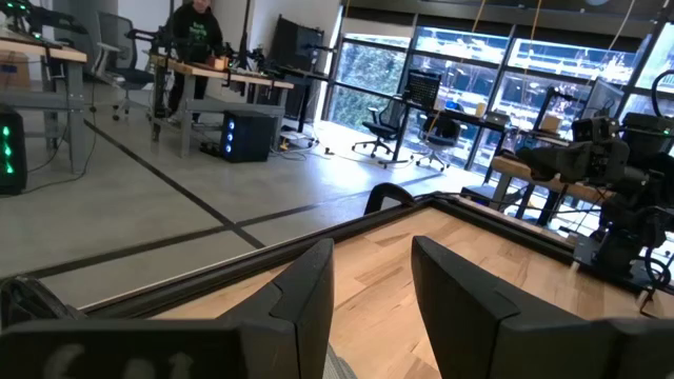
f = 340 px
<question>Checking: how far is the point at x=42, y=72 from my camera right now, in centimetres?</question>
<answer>It's roughly 230.6 centimetres from the lens.</answer>
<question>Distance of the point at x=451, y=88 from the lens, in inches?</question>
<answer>Somewhere near 192.6 inches.</answer>
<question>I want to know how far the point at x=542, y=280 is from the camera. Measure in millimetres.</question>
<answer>Close to 570 millimetres.</answer>
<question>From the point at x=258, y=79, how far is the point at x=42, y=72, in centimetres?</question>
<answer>They're about 166.3 centimetres apart.</answer>
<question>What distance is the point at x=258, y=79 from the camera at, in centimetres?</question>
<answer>339.8 centimetres or so.</answer>
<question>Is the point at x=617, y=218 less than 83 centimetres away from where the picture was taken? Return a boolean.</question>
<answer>True</answer>
